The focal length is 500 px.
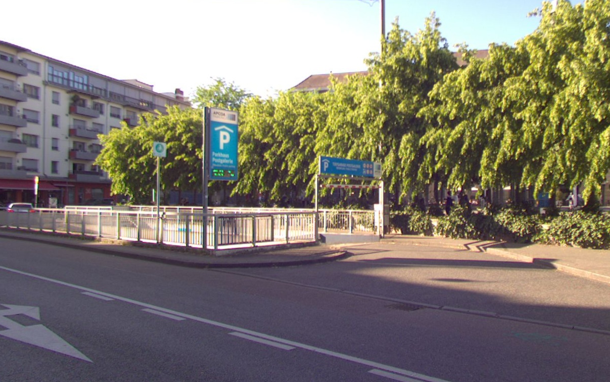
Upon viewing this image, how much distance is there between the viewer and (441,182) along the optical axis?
73.6 ft

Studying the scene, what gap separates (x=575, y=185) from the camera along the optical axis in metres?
14.4

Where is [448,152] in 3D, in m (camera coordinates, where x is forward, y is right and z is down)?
(16.92, 4.90, -1.30)

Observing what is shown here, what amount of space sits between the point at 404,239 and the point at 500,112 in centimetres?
607

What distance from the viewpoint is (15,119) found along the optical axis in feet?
193

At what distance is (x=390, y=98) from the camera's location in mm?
20222

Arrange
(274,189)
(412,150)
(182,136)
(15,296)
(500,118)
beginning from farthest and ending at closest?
(182,136) → (274,189) → (412,150) → (500,118) → (15,296)

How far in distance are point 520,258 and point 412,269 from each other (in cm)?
334

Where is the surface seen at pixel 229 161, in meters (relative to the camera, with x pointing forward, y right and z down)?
(14.81, -2.18, -0.84)

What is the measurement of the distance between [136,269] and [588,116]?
39.9ft

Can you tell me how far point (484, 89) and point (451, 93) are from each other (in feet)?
3.67

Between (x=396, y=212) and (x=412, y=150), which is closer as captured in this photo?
(x=412, y=150)

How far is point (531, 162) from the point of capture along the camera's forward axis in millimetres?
15198

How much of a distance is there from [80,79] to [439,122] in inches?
2421

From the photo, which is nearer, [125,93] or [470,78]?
[470,78]

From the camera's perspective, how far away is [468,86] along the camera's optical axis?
57.7 ft

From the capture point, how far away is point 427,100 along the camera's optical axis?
63.0 feet

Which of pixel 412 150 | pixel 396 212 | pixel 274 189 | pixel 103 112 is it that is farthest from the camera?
pixel 103 112

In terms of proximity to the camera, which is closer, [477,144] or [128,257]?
[128,257]

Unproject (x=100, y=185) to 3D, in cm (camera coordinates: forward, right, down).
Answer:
(7095, -2782, -75)

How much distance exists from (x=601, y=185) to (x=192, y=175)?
25128mm

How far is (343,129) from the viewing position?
2211 centimetres

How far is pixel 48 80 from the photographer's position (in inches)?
2488
